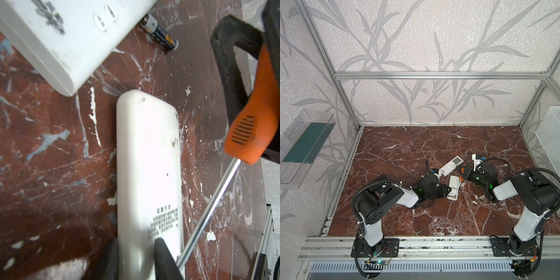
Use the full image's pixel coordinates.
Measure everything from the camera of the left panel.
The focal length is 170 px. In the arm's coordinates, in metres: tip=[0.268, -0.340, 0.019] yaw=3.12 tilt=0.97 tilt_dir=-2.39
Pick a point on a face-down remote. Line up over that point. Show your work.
Face-down remote: pixel (148, 171)
Going straight down, the gripper lands at: (134, 249)
Error right in the picture: about 0.005 m
Error up in the picture: about 0.040 m
Picture right, in the arm's axes = (cos(yaw), sin(yaw)) = (cos(3.12), sin(3.12)) = (-1.000, 0.022)
Picture up, in the arm's axes = (-sin(yaw), cos(yaw)) = (-0.022, -1.000)
Move = error right * picture right + error up * picture up = 0.005 * (-1.000, 0.022) + 0.040 * (-0.022, -1.000) = (-0.006, -0.040) m
New position = tip + move = (0.268, -0.340) + (-0.006, -0.040) = (0.262, -0.380) m
Distance to move = sqrt((-0.006)^2 + (-0.040)^2) = 0.040 m
Lined up before the move (within 0.02 m)? 0.040 >= 0.02, so no
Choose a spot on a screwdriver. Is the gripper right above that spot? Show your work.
Screwdriver: pixel (253, 126)
Going straight down, the gripper lands at: (134, 249)
Error right in the picture: about 0.043 m
Error up in the picture: about 0.064 m
Picture right, in the arm's axes = (cos(yaw), sin(yaw)) = (cos(3.12), sin(3.12)) = (-1.000, 0.022)
Picture up, in the arm's axes = (-sin(yaw), cos(yaw)) = (-0.022, -1.000)
Move = error right * picture right + error up * picture up = 0.043 * (-1.000, 0.022) + 0.064 * (-0.022, -1.000) = (-0.044, -0.063) m
New position = tip + move = (0.268, -0.340) + (-0.044, -0.063) = (0.224, -0.403) m
Distance to move = sqrt((-0.044)^2 + (-0.063)^2) = 0.077 m
Lined up (within 0.02 m)? 0.077 >= 0.02, so no
